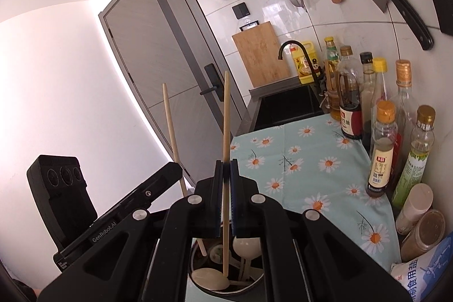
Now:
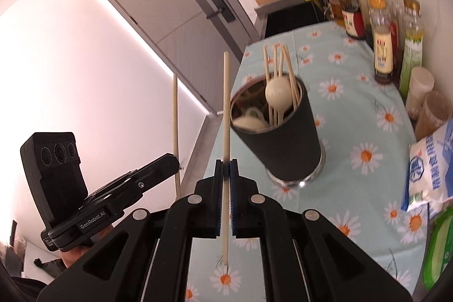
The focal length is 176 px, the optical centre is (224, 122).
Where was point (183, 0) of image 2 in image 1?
[180, 70]
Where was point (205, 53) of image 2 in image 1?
[195, 128]
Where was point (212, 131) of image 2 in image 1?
hidden
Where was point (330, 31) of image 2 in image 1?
[324, 128]
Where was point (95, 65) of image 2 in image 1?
[85, 114]
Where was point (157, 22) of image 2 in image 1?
[153, 86]
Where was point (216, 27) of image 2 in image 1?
[209, 105]
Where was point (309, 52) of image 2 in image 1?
[298, 156]
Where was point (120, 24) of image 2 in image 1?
[118, 78]
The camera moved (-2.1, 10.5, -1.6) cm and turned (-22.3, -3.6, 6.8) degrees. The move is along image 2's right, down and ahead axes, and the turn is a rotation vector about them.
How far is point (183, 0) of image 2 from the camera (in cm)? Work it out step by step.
Match in image 1: (180, 70)
Lens distortion: too large to triangulate
Depth by eye ≈ 105.2 cm
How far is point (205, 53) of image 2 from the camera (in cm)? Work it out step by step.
Match in image 1: (195, 128)
Lens distortion: too large to triangulate
Depth by eye ≈ 142.7 cm
